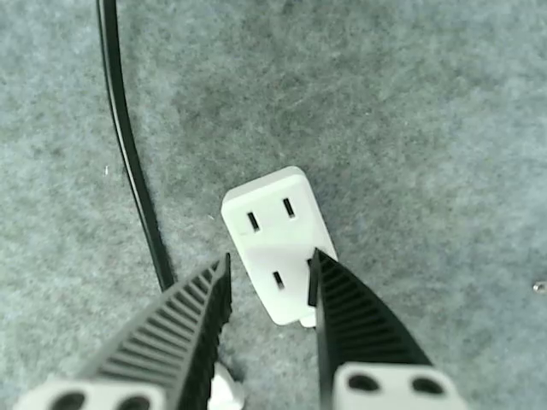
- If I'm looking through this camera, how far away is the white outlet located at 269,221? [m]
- approx. 0.117 meters
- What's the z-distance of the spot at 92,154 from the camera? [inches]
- approx. 5.1 inches
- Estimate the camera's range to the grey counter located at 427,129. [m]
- approx. 0.126 meters
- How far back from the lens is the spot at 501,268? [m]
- approx. 0.137 meters
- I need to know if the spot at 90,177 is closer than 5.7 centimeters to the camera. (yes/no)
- no
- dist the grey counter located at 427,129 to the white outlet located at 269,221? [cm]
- approx. 6.0 centimeters
